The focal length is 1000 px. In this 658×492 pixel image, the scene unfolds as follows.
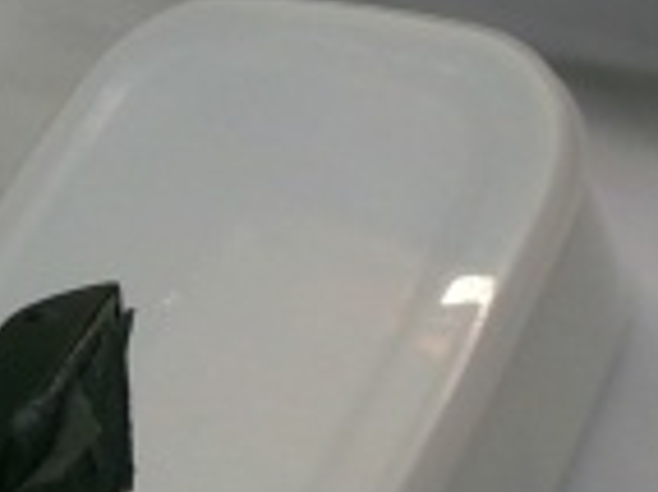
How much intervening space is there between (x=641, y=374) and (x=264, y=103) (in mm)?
89

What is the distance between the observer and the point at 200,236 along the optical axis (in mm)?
173

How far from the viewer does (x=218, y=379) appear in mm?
156

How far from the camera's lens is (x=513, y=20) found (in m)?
0.25

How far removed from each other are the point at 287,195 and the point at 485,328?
0.149 ft

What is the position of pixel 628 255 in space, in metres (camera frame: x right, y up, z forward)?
(0.062, -0.002, 0.207)

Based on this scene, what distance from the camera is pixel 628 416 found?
190 millimetres

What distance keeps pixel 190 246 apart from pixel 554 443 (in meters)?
0.08

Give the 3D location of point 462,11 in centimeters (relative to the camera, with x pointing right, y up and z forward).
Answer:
(3.5, 6.0, 26.2)

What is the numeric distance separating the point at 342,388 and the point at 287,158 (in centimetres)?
4.5

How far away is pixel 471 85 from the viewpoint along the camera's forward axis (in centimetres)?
15.9

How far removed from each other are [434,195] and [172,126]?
0.06m

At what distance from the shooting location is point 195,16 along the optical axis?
20.1 cm

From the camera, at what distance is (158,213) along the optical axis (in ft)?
0.59

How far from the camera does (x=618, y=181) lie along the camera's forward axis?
21.6cm

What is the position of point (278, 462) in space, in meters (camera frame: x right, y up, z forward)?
(-0.007, -0.031, 0.144)

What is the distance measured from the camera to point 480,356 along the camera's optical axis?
0.452 ft
